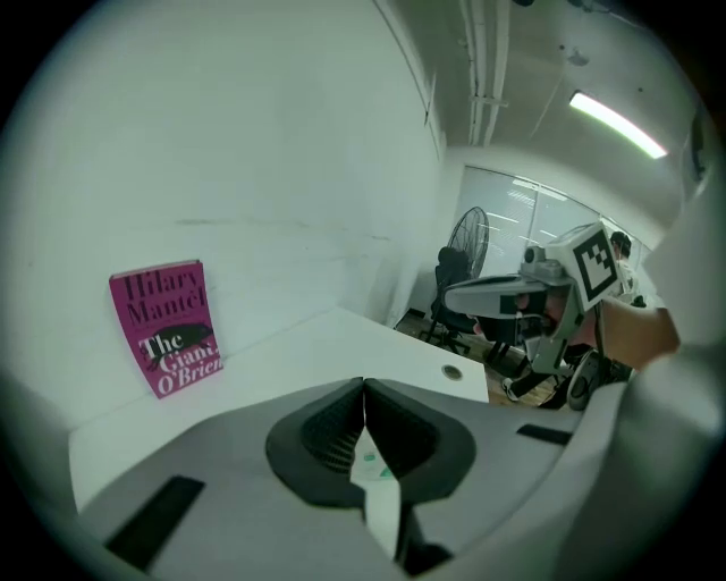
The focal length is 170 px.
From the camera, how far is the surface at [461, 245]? 118.2 cm
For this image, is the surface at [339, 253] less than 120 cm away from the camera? Yes
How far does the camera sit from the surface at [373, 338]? 54.9 cm
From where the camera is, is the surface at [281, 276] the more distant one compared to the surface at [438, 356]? No
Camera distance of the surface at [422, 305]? 258.2 cm
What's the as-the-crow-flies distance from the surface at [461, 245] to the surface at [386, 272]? 63.1 cm
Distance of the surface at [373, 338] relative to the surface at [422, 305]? 222.2 cm
